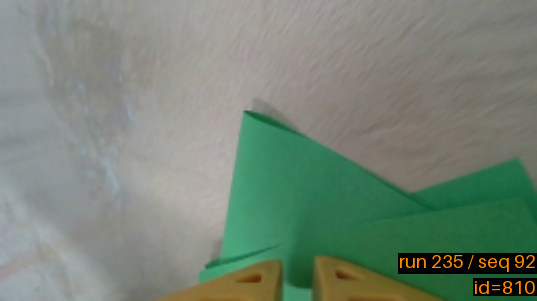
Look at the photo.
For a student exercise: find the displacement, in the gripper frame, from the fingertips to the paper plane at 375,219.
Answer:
right: 0.015 metres, up: 0.024 metres, back: 0.008 metres
